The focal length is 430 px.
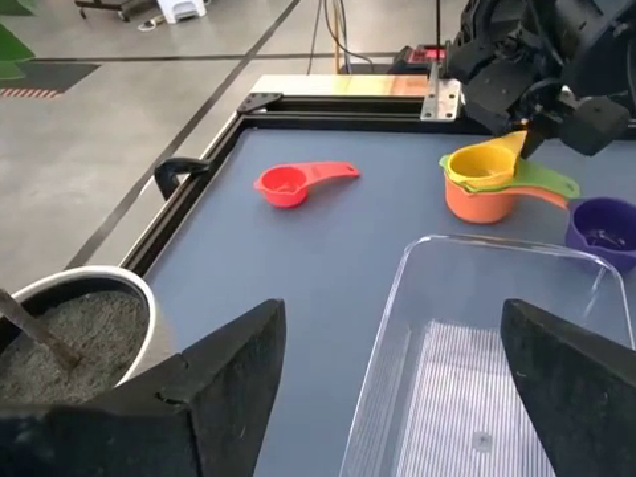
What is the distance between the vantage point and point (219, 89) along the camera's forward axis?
2.76 metres

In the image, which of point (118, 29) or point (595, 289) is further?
point (118, 29)

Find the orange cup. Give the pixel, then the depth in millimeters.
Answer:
[477, 203], 444 millimeters

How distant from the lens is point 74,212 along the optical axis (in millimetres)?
2086

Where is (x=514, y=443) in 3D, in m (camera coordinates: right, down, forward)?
(0.147, 0.153, 0.305)

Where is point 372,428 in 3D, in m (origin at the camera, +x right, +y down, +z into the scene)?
(0.044, 0.149, 0.332)

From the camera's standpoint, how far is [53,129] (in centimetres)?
272.2

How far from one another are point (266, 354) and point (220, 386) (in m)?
0.02

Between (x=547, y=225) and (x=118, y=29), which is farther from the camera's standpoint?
(x=118, y=29)

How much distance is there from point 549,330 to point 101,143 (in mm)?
2773

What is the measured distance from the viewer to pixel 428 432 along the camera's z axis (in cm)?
32.2

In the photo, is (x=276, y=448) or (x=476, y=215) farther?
(x=476, y=215)

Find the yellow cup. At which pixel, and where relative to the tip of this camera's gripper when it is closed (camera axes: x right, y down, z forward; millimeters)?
[482,164], offset (159, -100, 344)

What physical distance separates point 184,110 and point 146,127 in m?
0.24

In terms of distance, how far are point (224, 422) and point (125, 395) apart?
17 mm

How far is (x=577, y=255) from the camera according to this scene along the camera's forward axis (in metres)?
0.30

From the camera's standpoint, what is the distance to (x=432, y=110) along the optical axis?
2.008ft

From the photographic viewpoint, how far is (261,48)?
3101mm

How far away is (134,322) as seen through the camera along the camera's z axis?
0.31 m
